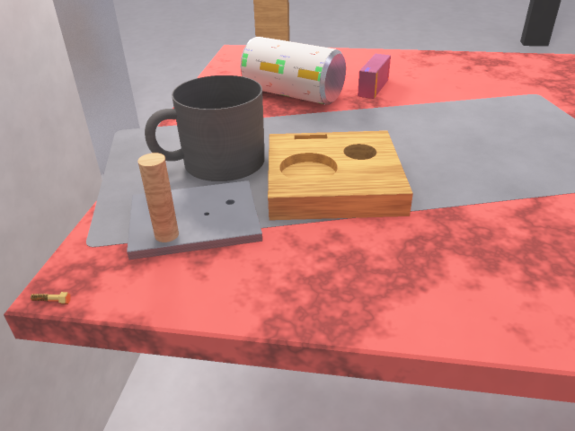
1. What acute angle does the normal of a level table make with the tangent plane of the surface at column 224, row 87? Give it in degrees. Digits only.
0
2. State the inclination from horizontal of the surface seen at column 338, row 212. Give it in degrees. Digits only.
90
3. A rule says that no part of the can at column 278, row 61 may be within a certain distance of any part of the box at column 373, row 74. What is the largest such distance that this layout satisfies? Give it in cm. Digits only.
1.6
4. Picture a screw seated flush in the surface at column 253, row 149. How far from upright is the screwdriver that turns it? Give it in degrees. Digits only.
89
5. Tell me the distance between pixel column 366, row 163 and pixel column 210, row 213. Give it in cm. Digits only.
14.9
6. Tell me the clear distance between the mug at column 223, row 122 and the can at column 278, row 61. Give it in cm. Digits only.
10.8
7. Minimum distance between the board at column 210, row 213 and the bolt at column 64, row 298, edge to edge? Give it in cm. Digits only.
5.1
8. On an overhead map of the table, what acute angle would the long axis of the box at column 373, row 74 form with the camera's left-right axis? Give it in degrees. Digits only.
66
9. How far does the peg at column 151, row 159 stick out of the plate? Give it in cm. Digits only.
7.0
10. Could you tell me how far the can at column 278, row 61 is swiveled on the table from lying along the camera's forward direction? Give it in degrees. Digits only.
58
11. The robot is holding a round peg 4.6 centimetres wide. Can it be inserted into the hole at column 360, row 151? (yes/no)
No.
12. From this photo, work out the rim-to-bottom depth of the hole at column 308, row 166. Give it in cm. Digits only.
1.0
